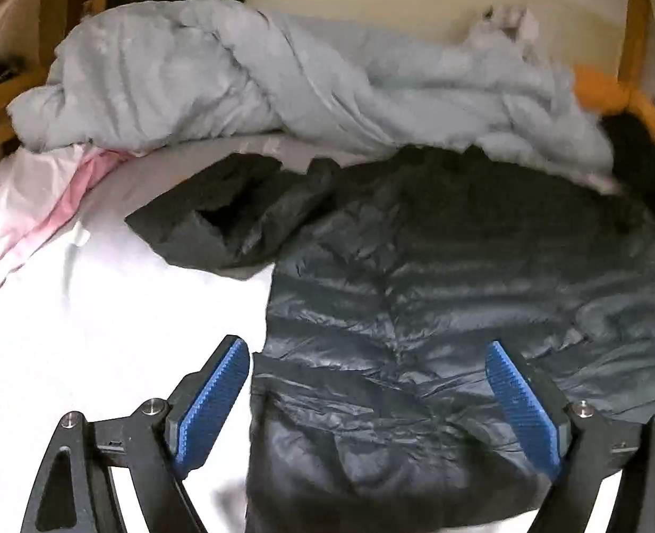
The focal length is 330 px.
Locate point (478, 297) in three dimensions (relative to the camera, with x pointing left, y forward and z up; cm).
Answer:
(-12.9, 25.9, -2.8)

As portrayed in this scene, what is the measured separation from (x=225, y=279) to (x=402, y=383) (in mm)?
183

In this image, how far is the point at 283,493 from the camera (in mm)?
149

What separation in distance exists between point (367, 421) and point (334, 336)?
0.065 metres

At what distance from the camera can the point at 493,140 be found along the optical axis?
2.058 feet

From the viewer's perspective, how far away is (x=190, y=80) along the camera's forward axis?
51.2cm

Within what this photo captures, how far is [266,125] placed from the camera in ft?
2.021

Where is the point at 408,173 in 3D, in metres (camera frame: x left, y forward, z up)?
(-0.097, 0.374, 0.113)

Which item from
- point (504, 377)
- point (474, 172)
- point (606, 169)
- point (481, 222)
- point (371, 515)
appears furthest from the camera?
point (606, 169)

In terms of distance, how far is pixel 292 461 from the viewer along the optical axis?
0.543 feet

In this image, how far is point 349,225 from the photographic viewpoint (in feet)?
0.990

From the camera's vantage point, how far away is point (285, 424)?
0.595 ft

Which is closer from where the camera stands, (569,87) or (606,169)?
(569,87)

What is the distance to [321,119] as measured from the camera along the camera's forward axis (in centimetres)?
54.6

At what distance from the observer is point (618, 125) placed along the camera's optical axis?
2.086 ft

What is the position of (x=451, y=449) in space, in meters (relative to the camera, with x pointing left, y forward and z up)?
(-0.071, 0.163, -0.111)

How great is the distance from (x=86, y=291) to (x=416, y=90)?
67.0cm

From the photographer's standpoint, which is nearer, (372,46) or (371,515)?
(371,515)

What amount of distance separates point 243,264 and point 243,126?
444mm

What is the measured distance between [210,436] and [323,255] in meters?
0.217

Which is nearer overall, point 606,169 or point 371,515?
point 371,515

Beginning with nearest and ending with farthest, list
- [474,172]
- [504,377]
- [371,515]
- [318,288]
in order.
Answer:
[504,377] → [371,515] → [318,288] → [474,172]

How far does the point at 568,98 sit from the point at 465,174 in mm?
460
